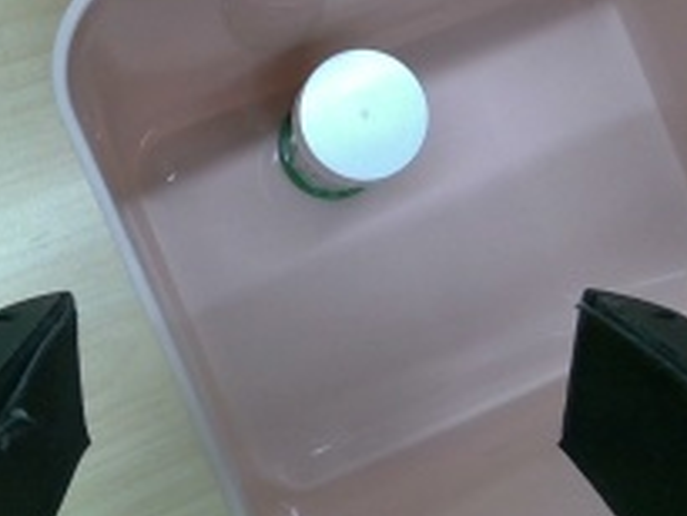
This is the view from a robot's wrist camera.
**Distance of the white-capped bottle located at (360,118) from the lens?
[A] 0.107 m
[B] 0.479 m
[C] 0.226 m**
C

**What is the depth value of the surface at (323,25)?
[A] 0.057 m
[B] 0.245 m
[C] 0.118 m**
B

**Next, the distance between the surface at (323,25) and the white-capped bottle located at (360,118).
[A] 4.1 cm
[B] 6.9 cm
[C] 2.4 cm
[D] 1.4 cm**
A

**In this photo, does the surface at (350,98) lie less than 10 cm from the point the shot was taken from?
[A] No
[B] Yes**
A

